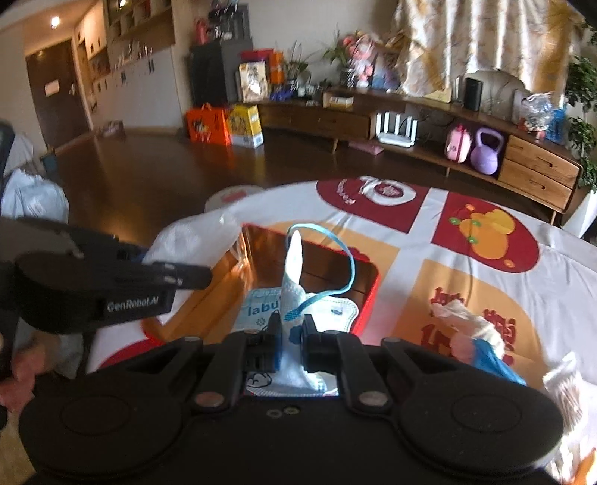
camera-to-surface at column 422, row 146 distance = 5 ft
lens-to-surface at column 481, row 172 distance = 4 ft
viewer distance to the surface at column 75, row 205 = 6 ft
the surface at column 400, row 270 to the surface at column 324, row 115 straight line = 5 ft
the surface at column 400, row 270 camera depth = 1 ft
